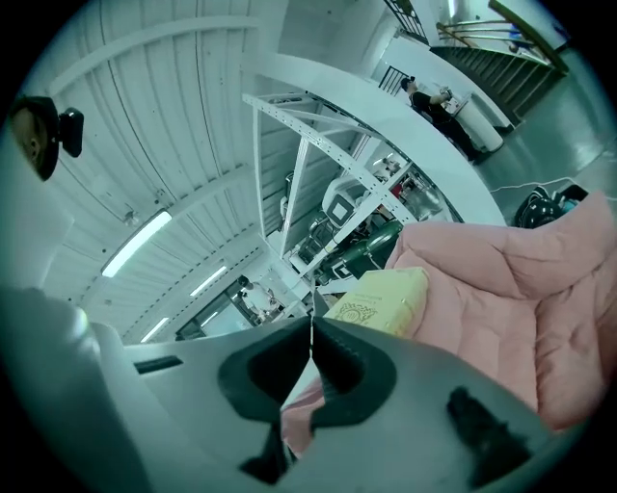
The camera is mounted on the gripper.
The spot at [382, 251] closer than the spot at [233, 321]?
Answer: yes
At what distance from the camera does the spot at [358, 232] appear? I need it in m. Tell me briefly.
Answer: About 1.66m from the camera.
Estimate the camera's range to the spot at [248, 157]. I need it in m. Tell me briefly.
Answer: Looks like 2.07m.
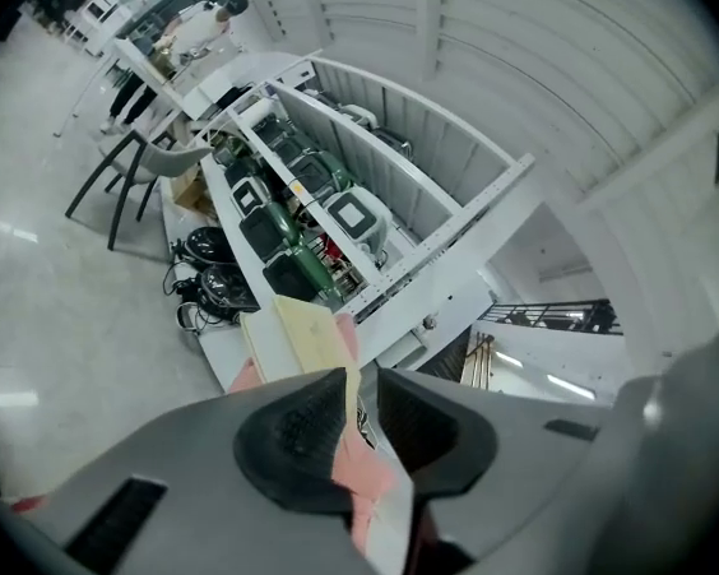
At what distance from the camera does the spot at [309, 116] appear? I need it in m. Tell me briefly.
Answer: About 1.03m from the camera.
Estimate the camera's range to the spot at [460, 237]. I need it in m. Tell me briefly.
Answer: Looks like 1.12m.
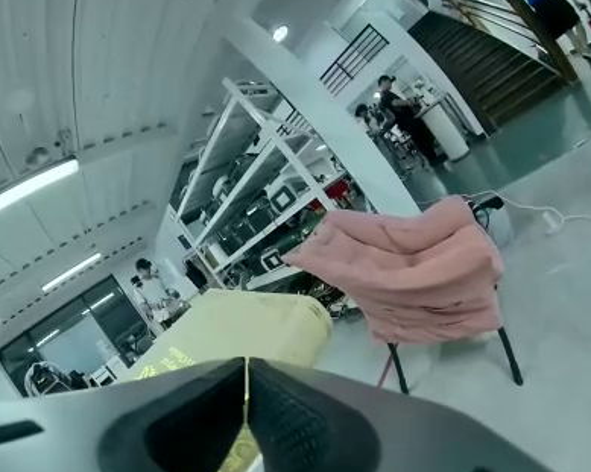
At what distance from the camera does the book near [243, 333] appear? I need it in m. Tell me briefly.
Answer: About 0.19m from the camera.
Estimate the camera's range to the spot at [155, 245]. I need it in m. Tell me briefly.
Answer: Looks like 5.23m.
